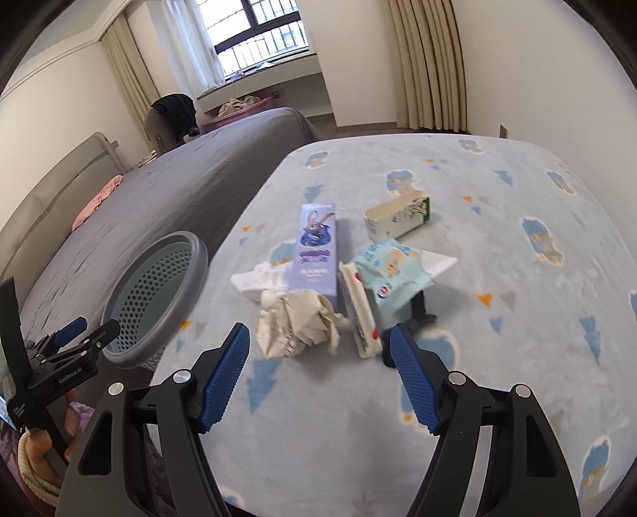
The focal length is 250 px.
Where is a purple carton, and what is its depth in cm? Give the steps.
Position in the image: (315, 251)
Opposite edges: (293, 250), (336, 251)
Span in pixels = sqrt((336 - 293)**2 + (251 - 250)**2) = 43 px
Actual span ~ 4.5 cm
Distance = focal length * actual span / span in pixels = 250 * 4.5 / 43 = 26.2 cm
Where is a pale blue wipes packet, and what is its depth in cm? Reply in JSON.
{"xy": [398, 269], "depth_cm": 19.0}
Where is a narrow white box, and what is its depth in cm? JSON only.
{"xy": [359, 313], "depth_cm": 20.4}
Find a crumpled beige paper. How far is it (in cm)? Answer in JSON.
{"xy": [296, 324], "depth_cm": 16.9}
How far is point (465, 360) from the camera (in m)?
0.17
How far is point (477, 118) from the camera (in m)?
1.10
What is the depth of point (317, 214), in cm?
29.7
